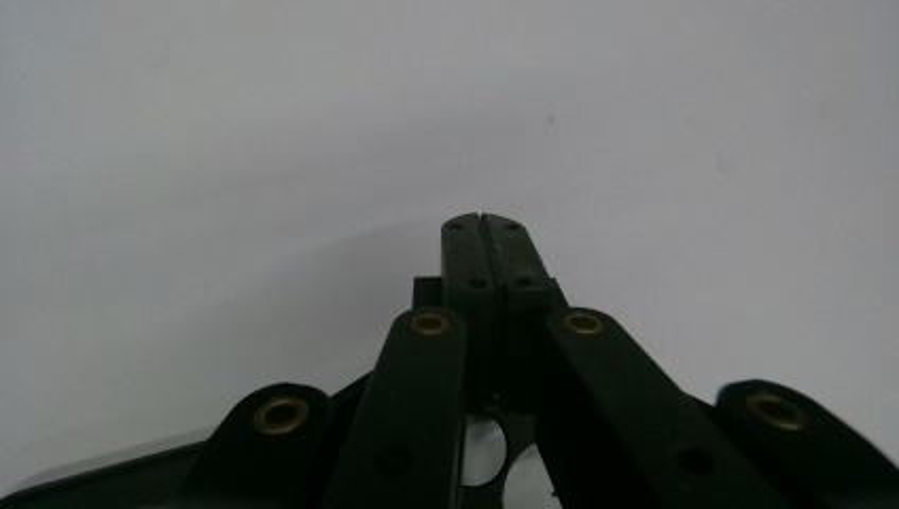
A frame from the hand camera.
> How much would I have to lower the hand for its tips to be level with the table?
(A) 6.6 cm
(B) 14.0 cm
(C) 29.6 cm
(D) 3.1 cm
D
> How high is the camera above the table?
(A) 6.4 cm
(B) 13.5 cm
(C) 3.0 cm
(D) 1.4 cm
B
